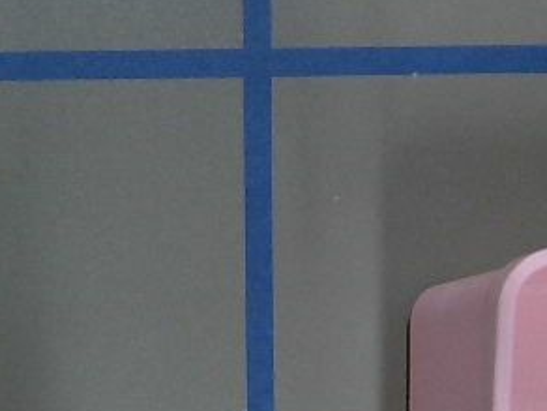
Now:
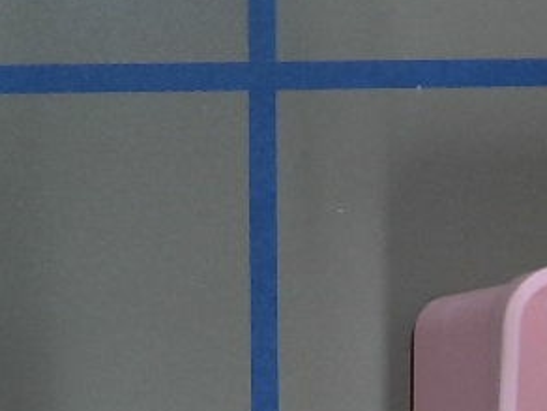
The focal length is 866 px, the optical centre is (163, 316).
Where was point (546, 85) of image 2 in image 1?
[542, 71]
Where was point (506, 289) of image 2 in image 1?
[500, 274]
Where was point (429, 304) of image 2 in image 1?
[426, 292]
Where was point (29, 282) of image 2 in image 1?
[23, 270]
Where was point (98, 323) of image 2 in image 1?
[93, 312]
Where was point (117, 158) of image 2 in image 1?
[111, 145]
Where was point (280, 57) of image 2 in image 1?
[275, 43]
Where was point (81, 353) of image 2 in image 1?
[76, 342]
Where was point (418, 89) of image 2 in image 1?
[414, 75]
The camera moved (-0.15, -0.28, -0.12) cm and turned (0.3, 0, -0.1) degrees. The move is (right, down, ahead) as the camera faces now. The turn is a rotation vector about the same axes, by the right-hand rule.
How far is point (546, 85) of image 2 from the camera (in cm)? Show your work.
Match in image 1: (542, 71)
Lens distortion: small
With the camera's turn undone = (542, 71) rotated by (-0.3, 0, 0.1) degrees = (542, 77)
Parallax in y = 77 - 85 = -8 px, too small to triangulate
Depth by eye: about 30.8 cm
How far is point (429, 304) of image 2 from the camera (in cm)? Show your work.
Match in image 1: (426, 292)
Lens distortion: small
With the camera's turn undone = (426, 292) rotated by (-0.3, 0, 0.1) degrees = (426, 297)
Parallax in y = 297 - 304 = -7 px, too small to triangulate
Depth by eye: about 30.1 cm
